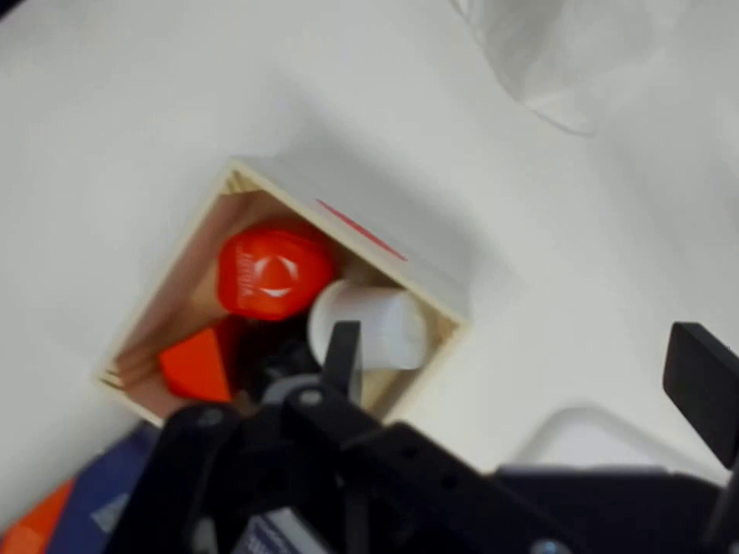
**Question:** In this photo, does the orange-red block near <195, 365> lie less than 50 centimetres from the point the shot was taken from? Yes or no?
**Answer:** yes

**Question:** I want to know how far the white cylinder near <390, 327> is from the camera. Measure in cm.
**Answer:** approximately 25.4 centimetres

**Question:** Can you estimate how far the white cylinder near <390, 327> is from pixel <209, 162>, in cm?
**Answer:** approximately 14.6 centimetres

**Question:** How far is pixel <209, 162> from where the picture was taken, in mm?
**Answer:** approximately 320 millimetres

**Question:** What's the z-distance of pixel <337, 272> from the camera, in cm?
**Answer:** approximately 31.4 centimetres

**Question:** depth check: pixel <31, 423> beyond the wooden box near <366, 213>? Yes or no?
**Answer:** yes

